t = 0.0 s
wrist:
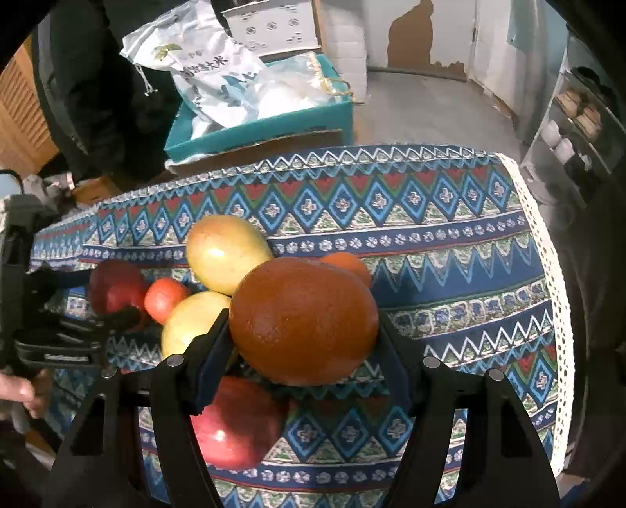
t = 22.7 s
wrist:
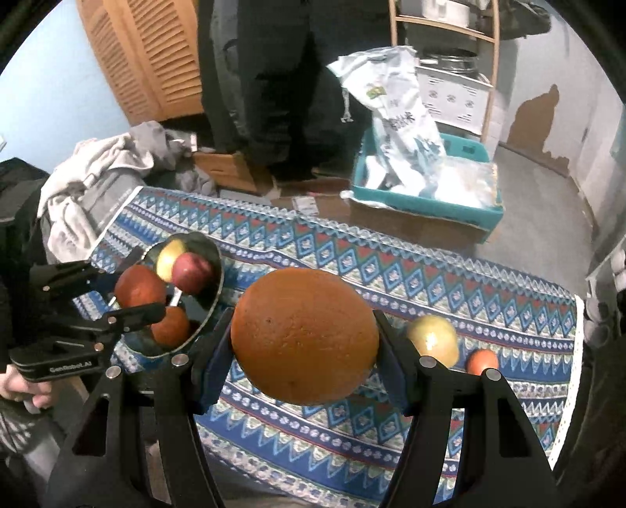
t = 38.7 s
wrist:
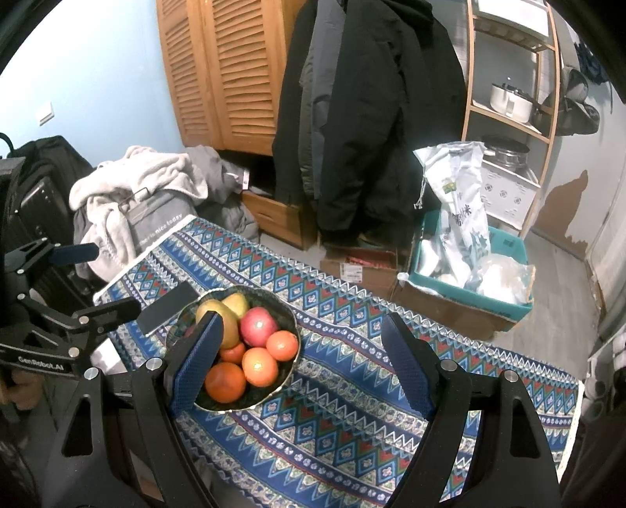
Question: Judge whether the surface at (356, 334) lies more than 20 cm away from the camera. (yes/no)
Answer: yes

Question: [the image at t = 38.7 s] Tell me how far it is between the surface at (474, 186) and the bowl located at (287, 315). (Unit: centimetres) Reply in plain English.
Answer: They're about 55.3 cm apart.

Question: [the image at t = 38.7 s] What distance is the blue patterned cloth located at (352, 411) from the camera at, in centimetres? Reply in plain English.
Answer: Roughly 29.7 cm from the viewpoint.

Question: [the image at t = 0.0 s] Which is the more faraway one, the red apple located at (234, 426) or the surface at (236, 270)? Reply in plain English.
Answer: It's the surface at (236, 270).

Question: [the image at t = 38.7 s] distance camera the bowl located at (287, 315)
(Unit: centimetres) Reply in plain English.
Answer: Approximately 39.0 cm.

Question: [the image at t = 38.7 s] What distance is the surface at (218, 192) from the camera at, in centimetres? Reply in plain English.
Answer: Roughly 89.2 cm.

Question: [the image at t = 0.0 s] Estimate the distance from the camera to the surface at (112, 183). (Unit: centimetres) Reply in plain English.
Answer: It's about 66.2 cm away.

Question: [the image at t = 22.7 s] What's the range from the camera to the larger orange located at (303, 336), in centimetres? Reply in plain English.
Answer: Somewhere near 7.6 cm.

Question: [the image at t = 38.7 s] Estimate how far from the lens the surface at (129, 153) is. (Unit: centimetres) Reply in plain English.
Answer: Looks like 64.3 cm.

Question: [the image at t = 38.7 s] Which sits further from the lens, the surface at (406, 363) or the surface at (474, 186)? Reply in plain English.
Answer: I think the surface at (474, 186).

